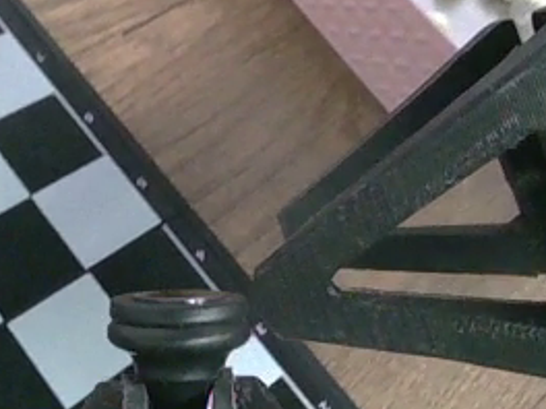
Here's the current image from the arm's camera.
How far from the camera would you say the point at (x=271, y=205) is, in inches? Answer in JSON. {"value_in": 12.6}
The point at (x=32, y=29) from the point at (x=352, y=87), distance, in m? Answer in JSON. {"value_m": 0.144}
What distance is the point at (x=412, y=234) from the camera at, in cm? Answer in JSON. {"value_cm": 21.3}
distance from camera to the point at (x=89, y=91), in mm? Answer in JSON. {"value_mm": 298}
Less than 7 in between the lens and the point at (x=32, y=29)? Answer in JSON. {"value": false}
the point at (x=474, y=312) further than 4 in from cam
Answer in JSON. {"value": true}
